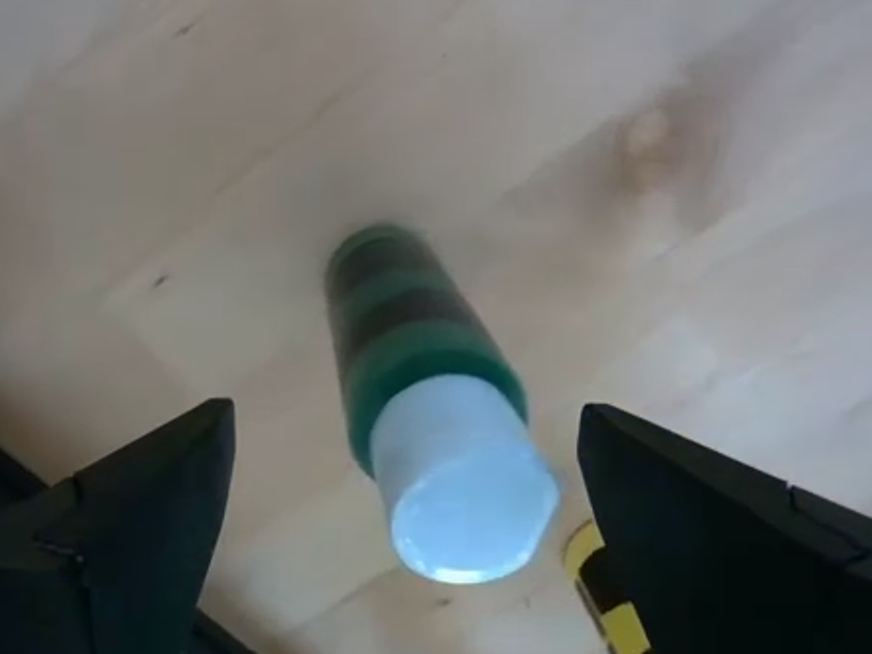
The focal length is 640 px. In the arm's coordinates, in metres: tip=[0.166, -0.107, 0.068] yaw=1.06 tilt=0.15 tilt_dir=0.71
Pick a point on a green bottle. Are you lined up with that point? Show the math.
Green bottle: at (430, 410)
Going straight down, the gripper lands at: (405, 428)
Offset right in the image ~ 0.003 m
Offset up in the image ~ 0.006 m
Image right, in the arm's axes = (cos(yaw), sin(yaw)) = (cos(1.06), sin(1.06)) = (0.489, 0.872)
Image up, in the arm's axes = (-sin(yaw), cos(yaw)) = (-0.872, 0.489)
Move = offset right * image right + offset up * image up = 0.003 * (0.489, 0.872) + 0.006 * (-0.872, 0.489) = (-0.004, 0.006) m
New position = tip + move = (0.166, -0.107) + (-0.004, 0.006) = (0.162, -0.101) m
Length of the move = sqrt((-0.004)**2 + 0.006**2) = 0.007 m
Lined up (within 0.02 m)? 0.007 < 0.02, so yes
